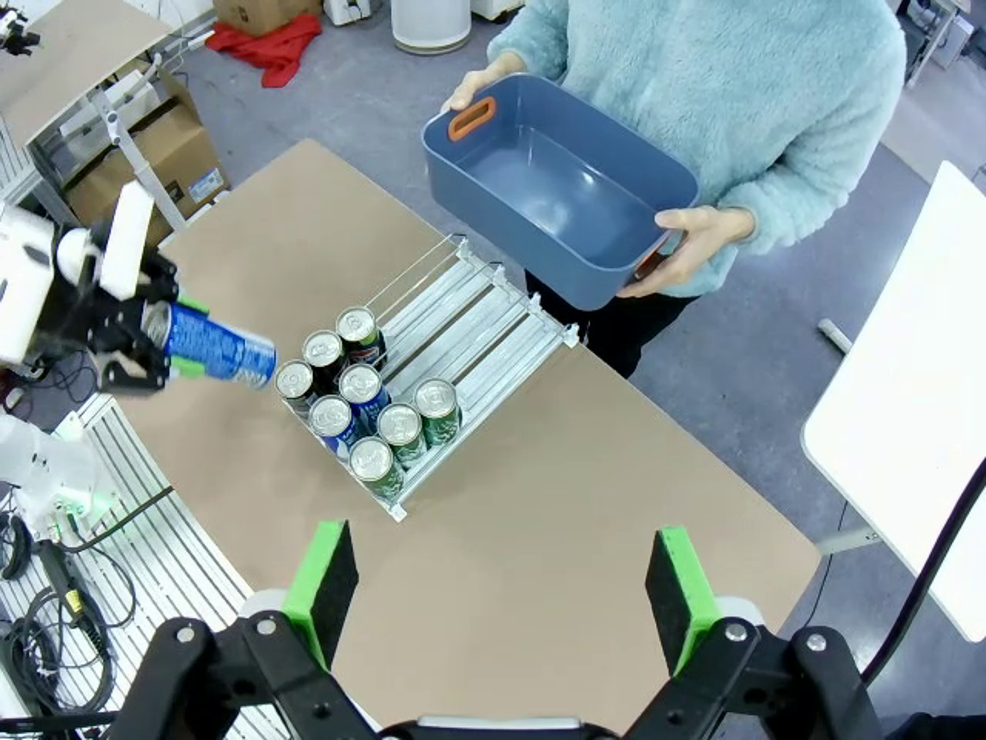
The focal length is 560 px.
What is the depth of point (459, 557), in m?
0.712
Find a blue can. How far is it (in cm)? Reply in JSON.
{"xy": [227, 353], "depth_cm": 46.5}
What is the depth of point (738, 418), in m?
1.768
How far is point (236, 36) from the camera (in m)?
2.383
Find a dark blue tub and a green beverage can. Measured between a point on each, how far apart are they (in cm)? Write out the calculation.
Dark blue tub: at (535, 168), depth ≈ 69.5 cm
Green beverage can: at (436, 401), depth ≈ 64.4 cm
Offset across the image ≈ 32.8 cm
Depth offset = 69.5 − 64.4 = 5.1 cm
Total distance = √(offset across the image² + depth offset²) = √(32.8² + 5.1²) = 33.2 cm
